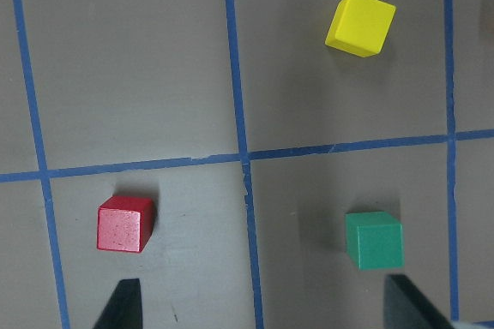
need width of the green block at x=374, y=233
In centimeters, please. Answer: 6.0cm
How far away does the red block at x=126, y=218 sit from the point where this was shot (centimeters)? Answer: 42.3cm
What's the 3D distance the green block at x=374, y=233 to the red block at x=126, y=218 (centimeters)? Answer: 26.5cm
